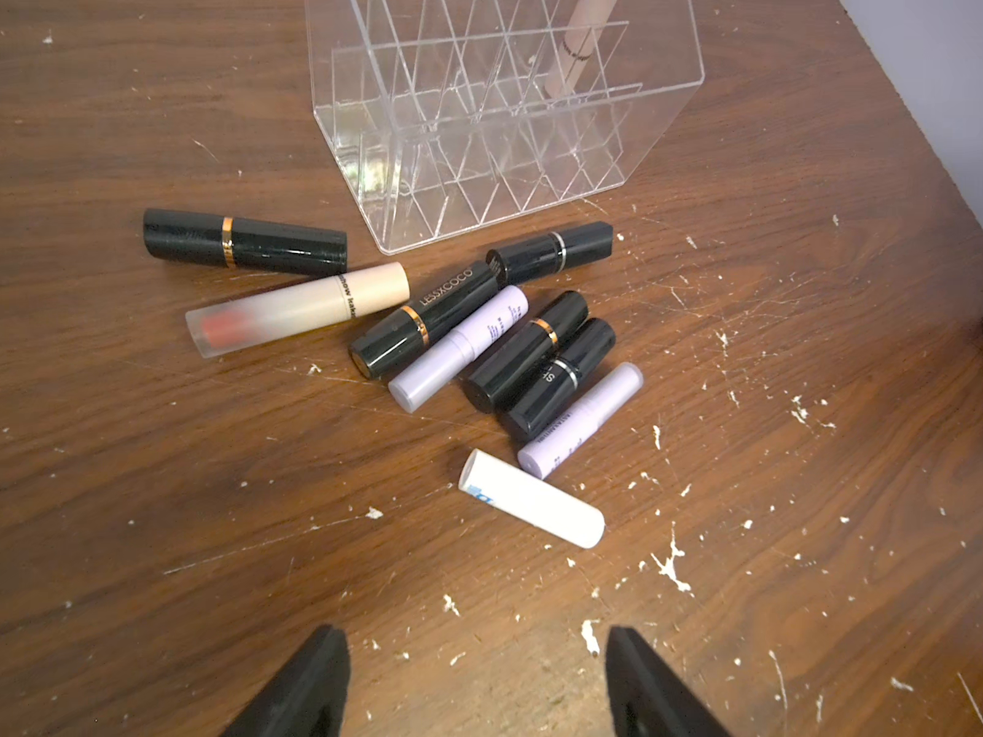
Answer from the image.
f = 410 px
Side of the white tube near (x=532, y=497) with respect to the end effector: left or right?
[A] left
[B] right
B
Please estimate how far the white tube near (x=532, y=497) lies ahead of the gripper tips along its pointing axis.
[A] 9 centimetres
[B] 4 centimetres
A
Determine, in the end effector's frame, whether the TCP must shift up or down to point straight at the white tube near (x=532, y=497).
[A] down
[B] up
A
